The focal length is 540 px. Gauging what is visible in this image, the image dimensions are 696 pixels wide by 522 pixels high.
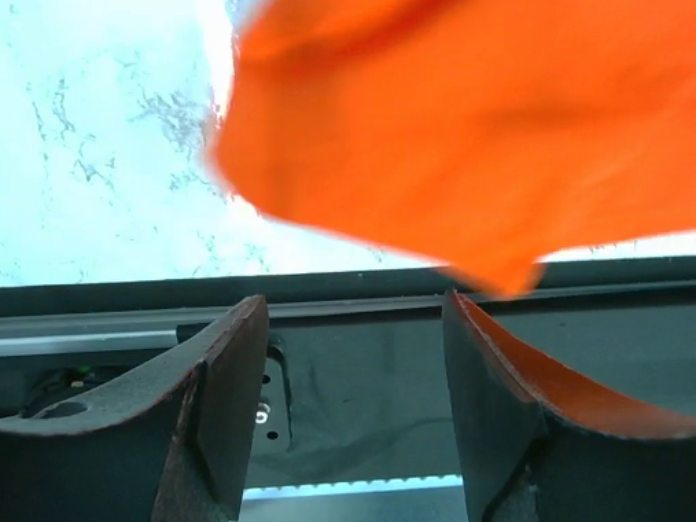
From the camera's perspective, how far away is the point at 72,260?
25.0cm

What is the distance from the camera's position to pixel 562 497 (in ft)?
0.209

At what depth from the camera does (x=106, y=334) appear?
268 mm

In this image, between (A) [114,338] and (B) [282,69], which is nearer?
(B) [282,69]

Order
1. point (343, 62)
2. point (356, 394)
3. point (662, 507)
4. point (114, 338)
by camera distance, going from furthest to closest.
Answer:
point (356, 394)
point (114, 338)
point (343, 62)
point (662, 507)

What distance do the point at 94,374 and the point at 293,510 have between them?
0.154 m

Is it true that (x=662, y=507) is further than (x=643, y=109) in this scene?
No

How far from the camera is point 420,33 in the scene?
0.204 metres

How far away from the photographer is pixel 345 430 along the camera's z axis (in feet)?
1.002

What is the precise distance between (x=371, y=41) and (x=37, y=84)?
0.133m

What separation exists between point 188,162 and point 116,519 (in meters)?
0.188

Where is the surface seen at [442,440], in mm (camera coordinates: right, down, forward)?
(55, 104, 313)

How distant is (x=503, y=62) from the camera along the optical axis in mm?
209

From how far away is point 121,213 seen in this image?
0.240 meters

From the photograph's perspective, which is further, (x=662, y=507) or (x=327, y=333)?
(x=327, y=333)

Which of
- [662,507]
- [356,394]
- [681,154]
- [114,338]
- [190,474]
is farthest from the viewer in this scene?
[356,394]

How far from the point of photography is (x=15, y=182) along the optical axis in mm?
230

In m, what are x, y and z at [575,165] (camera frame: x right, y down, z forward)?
(0.099, -0.041, 0.230)

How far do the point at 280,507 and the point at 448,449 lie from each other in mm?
112

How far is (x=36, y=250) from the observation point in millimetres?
247

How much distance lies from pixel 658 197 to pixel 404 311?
0.430ft

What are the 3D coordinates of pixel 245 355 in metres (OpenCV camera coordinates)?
(-0.023, 0.021, 0.123)

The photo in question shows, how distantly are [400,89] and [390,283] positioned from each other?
9.5 cm
